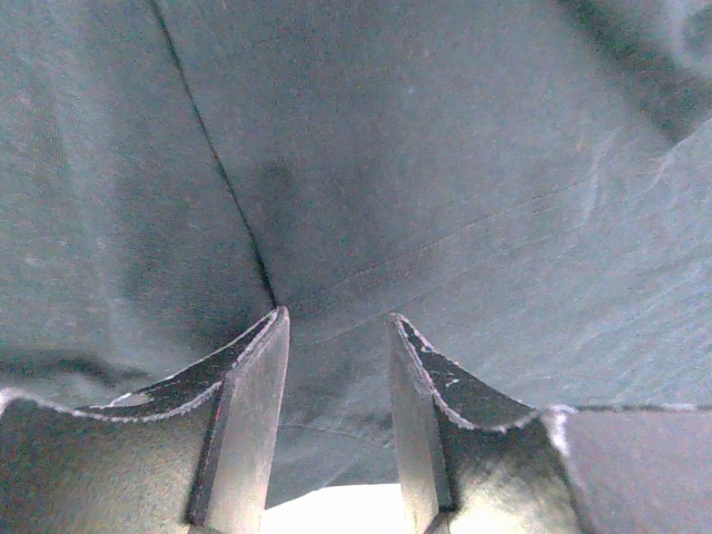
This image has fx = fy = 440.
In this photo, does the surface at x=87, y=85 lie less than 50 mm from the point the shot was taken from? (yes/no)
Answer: No.
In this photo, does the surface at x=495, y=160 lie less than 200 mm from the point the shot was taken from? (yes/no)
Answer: Yes.
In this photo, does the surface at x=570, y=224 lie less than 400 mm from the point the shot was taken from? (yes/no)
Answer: Yes.
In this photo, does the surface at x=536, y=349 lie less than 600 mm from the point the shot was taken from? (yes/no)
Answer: Yes.
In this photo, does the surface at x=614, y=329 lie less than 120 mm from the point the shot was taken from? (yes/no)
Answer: No.
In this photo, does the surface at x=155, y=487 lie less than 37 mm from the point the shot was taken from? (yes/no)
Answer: No.
